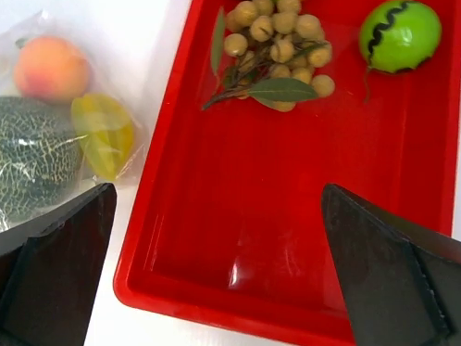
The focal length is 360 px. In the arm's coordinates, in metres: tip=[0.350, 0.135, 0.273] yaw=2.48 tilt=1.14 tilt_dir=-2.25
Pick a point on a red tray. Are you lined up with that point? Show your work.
Red tray: at (227, 249)
Spot straight below the gripper: (215, 226)
Error right in the picture ≈ 0.012 m
Error up in the picture ≈ -0.024 m
Picture right, in the arm's axes = (cos(yaw), sin(yaw)) = (cos(2.48), sin(2.48)) = (-0.789, 0.614)
Picture up, in the arm's axes = (-sin(yaw), cos(yaw)) = (-0.614, -0.789)
Move = error right × picture right + error up × picture up = 0.012 × (-0.789, 0.614) + (-0.024) × (-0.614, -0.789) = (0.005, 0.026) m
Target = tip + move = (0.350, 0.135) + (0.005, 0.026) = (0.355, 0.161) m
Distance to move = √(0.005² + 0.026²) = 0.026 m
Lined up (within 0.02 m)? 0.026 ≥ 0.02, so no
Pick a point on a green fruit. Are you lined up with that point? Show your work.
Green fruit: at (401, 31)
Spot straight below the gripper: (215, 226)
Error right in the picture ≈ 0.197 m
Error up in the picture ≈ 0.195 m
Picture right, in the arm's axes = (cos(yaw), sin(yaw)) = (cos(2.48), sin(2.48)) = (-0.789, 0.614)
Picture up, in the arm's axes = (-sin(yaw), cos(yaw)) = (-0.614, -0.789)
Move = error right × picture right + error up × picture up = 0.197 × (-0.789, 0.614) + 0.195 × (-0.614, -0.789) = (-0.275, -0.033) m
Target = tip + move = (0.350, 0.135) + (-0.275, -0.033) = (0.075, 0.102) m
Distance to move = √((-0.275)² + (-0.033)²) = 0.277 m
Lined up (within 0.02 m)? 0.277 ≥ 0.02, so no
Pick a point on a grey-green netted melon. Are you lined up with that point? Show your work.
Grey-green netted melon: at (8, 158)
Spot straight below the gripper: (215, 226)
Error right in the picture ≈ -0.173 m
Error up in the picture ≈ 0.051 m
Picture right, in the arm's axes = (cos(yaw), sin(yaw)) = (cos(2.48), sin(2.48)) = (-0.789, 0.614)
Picture up, in the arm's axes = (-sin(yaw), cos(yaw)) = (-0.614, -0.789)
Move = error right × picture right + error up × picture up = -0.173 × (-0.789, 0.614) + 0.051 × (-0.614, -0.789) = (0.105, -0.146) m
Target = tip + move = (0.350, 0.135) + (0.105, -0.146) = (0.455, -0.011) m
Distance to move = √(0.105² + (-0.146)²) = 0.180 m
Lined up (within 0.02 m)? 0.180 ≥ 0.02, so no
